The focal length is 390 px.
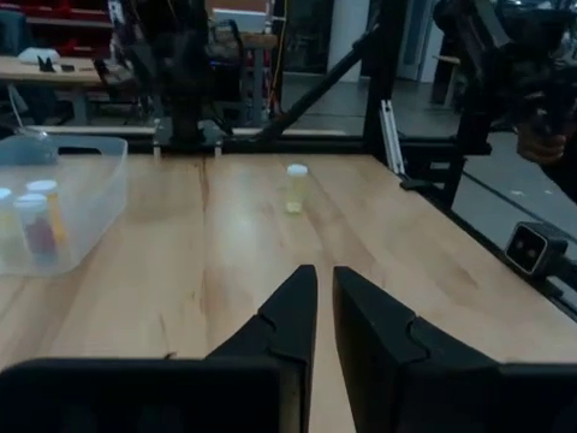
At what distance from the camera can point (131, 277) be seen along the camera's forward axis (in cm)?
37.9

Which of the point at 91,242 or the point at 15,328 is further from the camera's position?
the point at 91,242

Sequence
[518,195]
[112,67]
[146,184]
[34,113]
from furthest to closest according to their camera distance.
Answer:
[34,113], [518,195], [146,184], [112,67]

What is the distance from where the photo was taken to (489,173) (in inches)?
121.44

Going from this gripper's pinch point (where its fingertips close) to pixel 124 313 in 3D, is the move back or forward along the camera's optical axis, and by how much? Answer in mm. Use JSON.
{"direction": "forward", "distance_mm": 223}

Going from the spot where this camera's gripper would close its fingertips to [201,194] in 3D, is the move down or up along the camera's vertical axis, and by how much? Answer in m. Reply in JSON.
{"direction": "up", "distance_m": 0.052}

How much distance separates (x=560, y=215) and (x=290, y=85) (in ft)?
11.098

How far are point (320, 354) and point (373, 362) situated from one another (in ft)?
0.818

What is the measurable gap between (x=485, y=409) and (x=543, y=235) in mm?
422

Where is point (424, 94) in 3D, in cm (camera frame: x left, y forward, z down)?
(-172.5, 488.6, -154.0)

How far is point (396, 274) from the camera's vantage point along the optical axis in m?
0.410

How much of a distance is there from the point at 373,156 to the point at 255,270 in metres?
0.459

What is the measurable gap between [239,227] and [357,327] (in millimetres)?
409

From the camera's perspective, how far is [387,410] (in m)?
0.064

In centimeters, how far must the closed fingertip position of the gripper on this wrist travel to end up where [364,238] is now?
37.5

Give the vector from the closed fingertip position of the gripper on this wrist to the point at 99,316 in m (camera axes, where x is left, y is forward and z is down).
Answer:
(0.170, 0.217, 0.064)

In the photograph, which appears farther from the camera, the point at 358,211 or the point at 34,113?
the point at 34,113

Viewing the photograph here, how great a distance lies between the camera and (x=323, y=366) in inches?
11.58

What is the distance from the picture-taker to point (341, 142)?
78.7cm

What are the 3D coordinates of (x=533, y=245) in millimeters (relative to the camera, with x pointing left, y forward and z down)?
(-255, 398, 31)

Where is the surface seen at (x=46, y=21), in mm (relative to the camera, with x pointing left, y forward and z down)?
(2202, 3559, -1776)

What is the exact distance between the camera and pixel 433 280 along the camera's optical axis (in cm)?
40.5

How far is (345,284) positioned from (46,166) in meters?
0.661

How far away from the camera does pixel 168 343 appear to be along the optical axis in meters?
0.305

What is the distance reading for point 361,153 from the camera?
786 millimetres

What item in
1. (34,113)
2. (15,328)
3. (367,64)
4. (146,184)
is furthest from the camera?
(34,113)

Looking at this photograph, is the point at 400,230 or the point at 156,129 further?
the point at 156,129
